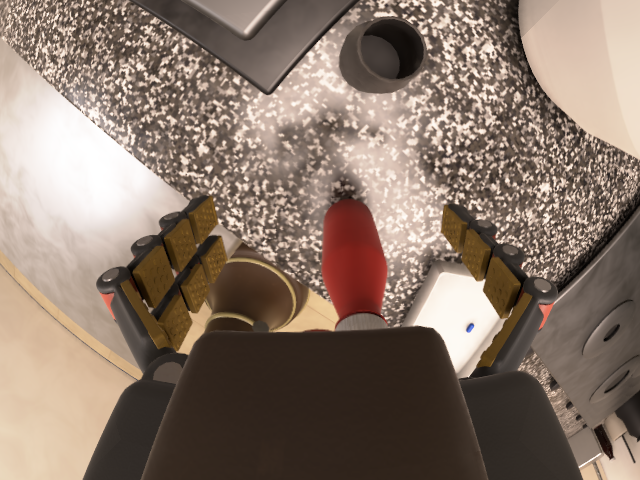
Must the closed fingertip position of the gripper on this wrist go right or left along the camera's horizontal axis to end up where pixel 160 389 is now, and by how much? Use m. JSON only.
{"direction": "left", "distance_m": 0.038}

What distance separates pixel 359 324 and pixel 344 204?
155 mm

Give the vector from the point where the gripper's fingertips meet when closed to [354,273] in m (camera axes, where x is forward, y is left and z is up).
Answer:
(0.033, -0.018, -0.033)

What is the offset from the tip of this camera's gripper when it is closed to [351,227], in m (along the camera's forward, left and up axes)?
(0.078, -0.021, 0.000)

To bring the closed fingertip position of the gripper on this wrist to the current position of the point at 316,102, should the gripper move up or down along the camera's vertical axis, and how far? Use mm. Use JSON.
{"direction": "up", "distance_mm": 121}

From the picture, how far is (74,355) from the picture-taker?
178.9cm

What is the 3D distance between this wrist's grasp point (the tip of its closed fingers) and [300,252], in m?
0.178

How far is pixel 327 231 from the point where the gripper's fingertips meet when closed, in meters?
0.098

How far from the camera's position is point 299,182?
302 millimetres

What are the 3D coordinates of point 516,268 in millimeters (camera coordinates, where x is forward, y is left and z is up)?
(100, -79, -12)

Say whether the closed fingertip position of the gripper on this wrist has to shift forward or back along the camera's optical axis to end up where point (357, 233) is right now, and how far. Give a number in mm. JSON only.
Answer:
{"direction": "forward", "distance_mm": 68}

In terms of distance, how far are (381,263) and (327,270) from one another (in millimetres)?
41

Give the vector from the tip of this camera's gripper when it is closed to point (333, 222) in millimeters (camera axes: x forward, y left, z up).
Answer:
(101, -6, 6)

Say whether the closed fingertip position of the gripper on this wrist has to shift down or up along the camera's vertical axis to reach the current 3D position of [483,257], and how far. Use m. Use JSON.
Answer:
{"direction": "down", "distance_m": 0.018}

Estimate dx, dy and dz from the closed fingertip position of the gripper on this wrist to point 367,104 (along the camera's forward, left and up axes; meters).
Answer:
(0.092, -0.040, 0.120)

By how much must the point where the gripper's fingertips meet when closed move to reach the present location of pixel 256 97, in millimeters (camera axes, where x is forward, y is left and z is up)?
(91, 68, 128)

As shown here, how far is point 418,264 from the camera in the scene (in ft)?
1.136

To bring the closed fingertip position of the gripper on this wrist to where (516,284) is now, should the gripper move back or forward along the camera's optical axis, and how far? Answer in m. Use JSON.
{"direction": "back", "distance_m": 0.077}

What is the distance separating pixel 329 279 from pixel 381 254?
0.046m

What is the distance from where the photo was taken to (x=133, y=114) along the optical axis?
26.4 cm
